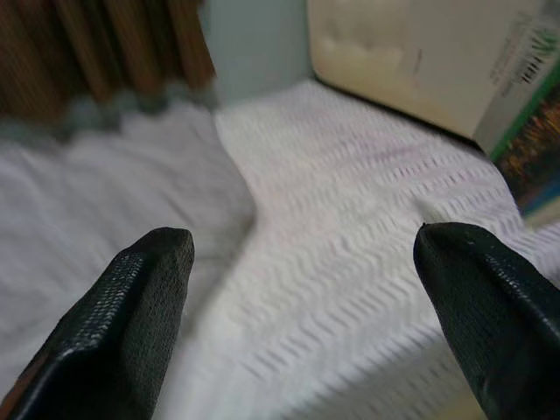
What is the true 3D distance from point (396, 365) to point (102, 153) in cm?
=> approx. 81.6cm
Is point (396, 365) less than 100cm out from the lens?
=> yes
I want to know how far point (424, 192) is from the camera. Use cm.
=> approx. 62.7cm
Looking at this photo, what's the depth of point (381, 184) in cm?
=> approx. 66.7cm
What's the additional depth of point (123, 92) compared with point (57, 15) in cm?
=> approx. 15.8cm
